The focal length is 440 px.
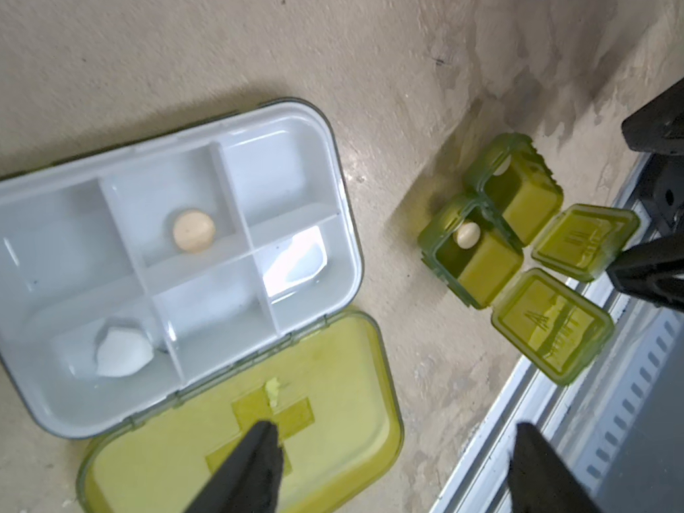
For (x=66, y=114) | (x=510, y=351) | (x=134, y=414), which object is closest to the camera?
(x=66, y=114)

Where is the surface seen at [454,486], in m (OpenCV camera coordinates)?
(0.054, 0.100, 0.218)

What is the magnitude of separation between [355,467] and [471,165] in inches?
4.76

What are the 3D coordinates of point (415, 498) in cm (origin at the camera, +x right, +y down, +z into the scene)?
(3.4, 10.0, 20.9)

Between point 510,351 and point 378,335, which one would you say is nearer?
point 378,335

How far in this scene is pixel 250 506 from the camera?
7.7 centimetres

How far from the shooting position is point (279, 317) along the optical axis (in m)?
0.15

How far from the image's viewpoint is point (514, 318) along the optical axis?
16.7cm

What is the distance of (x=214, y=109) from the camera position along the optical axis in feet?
0.43

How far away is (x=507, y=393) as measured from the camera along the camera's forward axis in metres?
0.22

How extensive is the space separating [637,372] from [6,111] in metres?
0.32

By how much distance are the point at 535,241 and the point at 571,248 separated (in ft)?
0.05

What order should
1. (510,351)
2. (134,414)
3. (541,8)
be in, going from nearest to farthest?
1. (134,414)
2. (541,8)
3. (510,351)

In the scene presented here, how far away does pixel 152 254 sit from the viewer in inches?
5.21

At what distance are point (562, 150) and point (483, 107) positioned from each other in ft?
0.17

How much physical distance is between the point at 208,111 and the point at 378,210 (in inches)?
2.59

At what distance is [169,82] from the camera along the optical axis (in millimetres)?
122

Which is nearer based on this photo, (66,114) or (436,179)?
(66,114)

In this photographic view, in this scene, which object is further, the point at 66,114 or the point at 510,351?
the point at 510,351

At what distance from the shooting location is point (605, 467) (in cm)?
27.6

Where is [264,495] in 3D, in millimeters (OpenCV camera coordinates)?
(-12, 37, 82)

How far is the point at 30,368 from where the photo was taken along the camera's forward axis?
0.13m

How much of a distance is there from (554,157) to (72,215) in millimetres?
181
